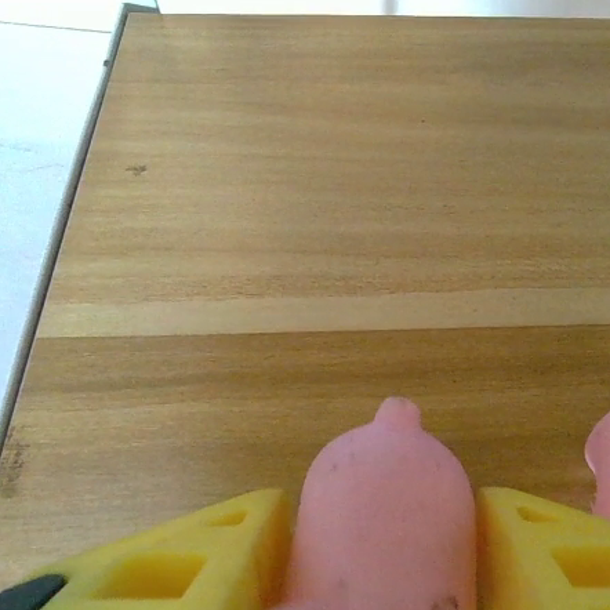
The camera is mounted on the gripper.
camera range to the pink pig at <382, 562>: 7.1 centimeters
